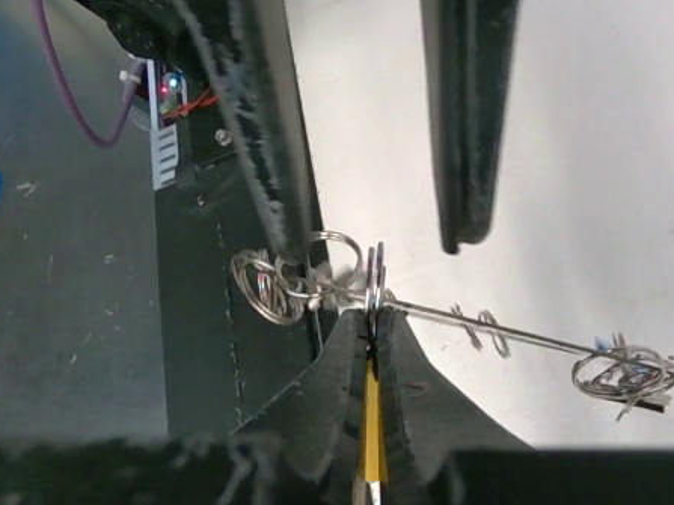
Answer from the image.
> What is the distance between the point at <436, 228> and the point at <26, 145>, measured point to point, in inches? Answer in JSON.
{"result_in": 17.6}
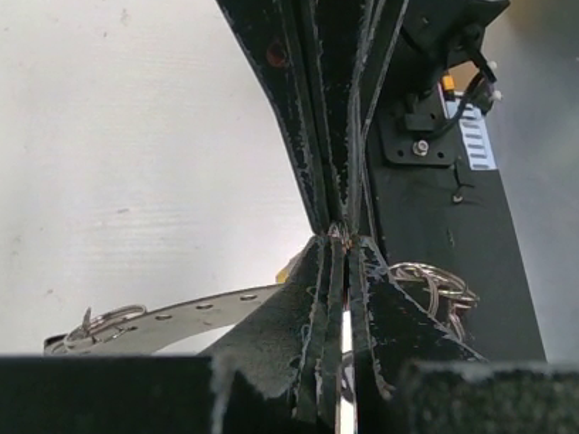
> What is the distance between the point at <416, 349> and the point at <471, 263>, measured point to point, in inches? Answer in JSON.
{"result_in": 18.0}
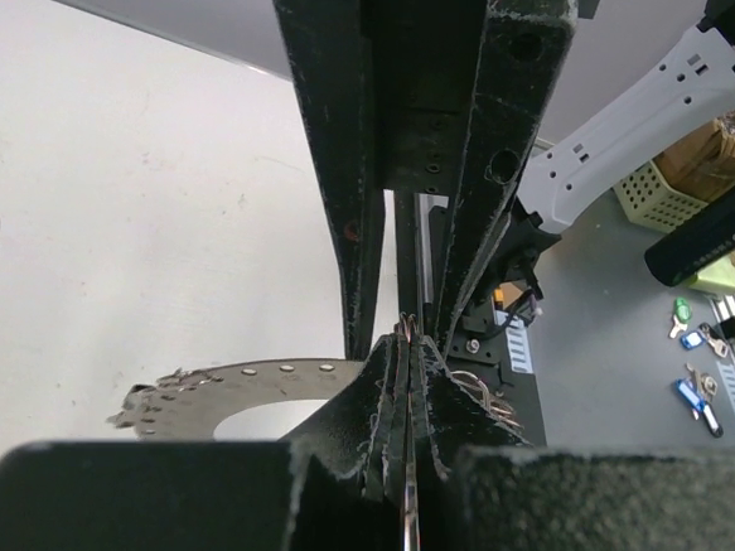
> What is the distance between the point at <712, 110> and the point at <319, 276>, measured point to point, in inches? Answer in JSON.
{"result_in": 14.4}
